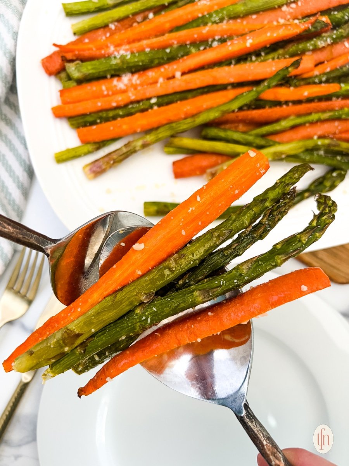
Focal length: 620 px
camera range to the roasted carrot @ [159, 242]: 33.5cm
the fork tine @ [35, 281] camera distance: 44.5cm
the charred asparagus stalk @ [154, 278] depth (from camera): 32.9cm
